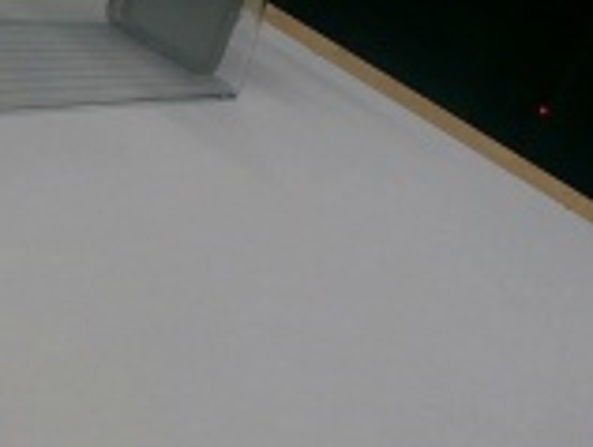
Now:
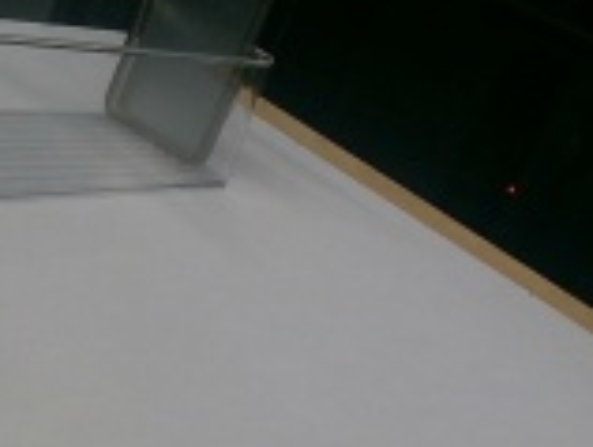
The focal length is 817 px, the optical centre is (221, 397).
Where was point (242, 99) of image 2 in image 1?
[250, 5]
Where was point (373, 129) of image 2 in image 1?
[399, 45]
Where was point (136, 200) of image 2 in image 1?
[142, 114]
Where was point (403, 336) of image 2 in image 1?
[429, 255]
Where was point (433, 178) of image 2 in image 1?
[462, 96]
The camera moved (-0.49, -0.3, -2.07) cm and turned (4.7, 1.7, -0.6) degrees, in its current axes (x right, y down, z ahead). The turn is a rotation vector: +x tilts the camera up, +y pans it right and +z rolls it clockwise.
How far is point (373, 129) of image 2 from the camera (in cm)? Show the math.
Match in image 1: (399, 45)
Lens distortion: small
Without the rotation = (399, 45) rotated by (-4.7, -1.7, 0.6) degrees = (372, 125)
Shift in y = 125 - 129 = -4 px, too small to triangulate
Depth by eye ≈ 157.3 cm
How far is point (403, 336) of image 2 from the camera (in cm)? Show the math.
Match in image 1: (429, 255)
Lens distortion: small
Without the rotation = (429, 255) rotated by (-4.7, -1.7, 0.6) degrees = (402, 326)
Shift in y = 326 - 336 = -10 px
Pixels from centre = 326 - 397 = -71 px
Depth = (focal length * move down - pixels from centre * move ahead) / shift = (817 * (-0.3) - (-71) * (-2.07)) / (-10) = (-245.1 - 146.97) / (-10) = -392.07 / (-10) = 39.2 cm
